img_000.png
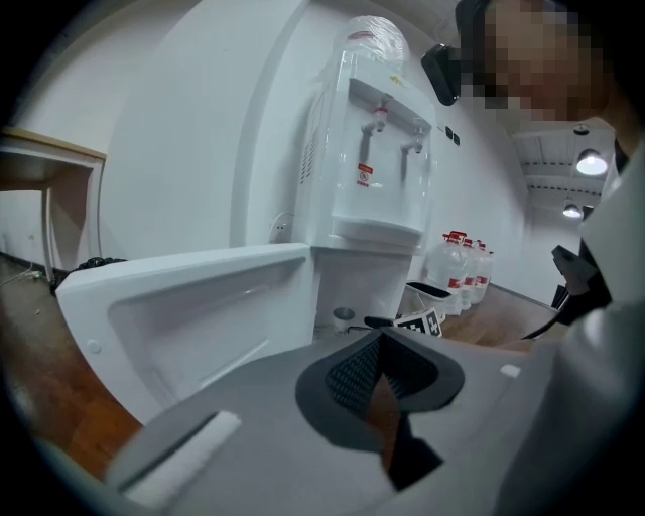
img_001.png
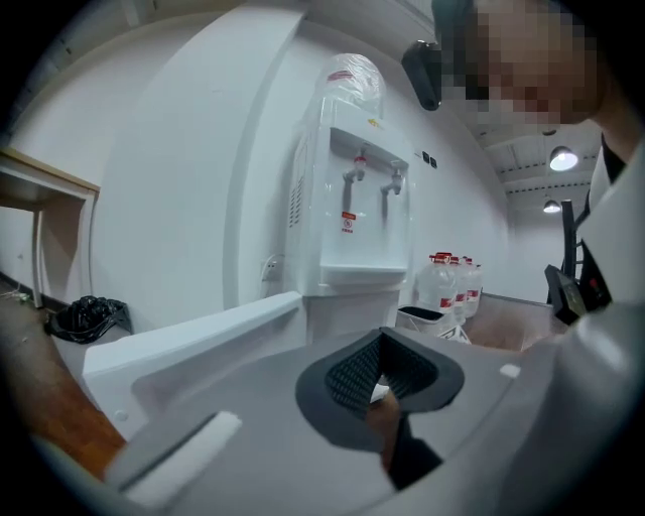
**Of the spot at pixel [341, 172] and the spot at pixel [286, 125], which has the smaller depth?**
the spot at pixel [341, 172]

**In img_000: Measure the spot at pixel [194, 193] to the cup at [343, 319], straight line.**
56.5 cm

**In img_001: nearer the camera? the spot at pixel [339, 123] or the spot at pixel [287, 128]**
the spot at pixel [339, 123]

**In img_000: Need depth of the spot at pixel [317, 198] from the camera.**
24.4 cm

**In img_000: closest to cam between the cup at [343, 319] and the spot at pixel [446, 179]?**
the cup at [343, 319]

